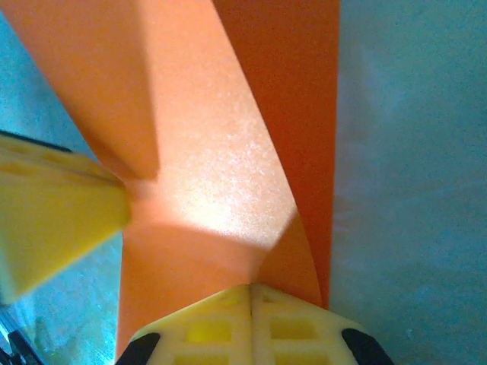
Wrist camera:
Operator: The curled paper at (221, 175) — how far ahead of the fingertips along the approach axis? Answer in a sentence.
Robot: The along-axis distance from the fingertips to the curled paper at (221, 175) works out to 0.013 metres.
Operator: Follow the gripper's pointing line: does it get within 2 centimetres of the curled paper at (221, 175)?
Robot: No.
